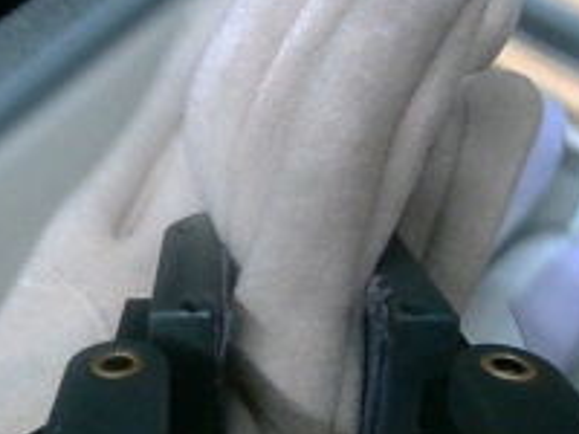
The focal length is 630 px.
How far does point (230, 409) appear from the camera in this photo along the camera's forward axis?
8.6 centimetres

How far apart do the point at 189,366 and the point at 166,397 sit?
0.012 m

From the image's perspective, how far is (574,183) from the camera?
160mm

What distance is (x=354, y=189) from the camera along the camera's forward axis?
8.6cm

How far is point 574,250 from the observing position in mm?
131

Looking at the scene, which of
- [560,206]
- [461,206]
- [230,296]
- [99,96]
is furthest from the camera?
[99,96]

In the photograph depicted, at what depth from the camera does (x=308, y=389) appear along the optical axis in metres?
0.085

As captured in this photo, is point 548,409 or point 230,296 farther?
point 230,296

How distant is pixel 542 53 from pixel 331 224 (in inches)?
3.96

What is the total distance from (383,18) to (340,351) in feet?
0.148

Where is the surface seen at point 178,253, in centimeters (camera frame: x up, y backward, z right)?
(-0.5, -9.0, -1.6)

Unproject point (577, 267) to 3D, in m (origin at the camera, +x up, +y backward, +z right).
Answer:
(-0.010, -0.127, 0.054)

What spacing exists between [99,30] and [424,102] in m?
0.122

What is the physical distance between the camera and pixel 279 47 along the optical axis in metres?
0.096

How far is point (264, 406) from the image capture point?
0.085 m

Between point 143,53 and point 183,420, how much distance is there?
0.139 m

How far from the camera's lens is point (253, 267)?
8.6 centimetres

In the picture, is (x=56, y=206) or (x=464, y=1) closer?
(x=464, y=1)

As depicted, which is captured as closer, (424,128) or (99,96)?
(424,128)

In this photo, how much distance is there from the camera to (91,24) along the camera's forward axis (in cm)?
18.0

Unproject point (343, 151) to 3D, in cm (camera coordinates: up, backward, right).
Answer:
(0.8, -8.5, 0.7)

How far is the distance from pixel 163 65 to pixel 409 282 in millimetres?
132

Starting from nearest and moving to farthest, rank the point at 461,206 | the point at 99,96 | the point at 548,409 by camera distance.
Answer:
the point at 548,409, the point at 461,206, the point at 99,96
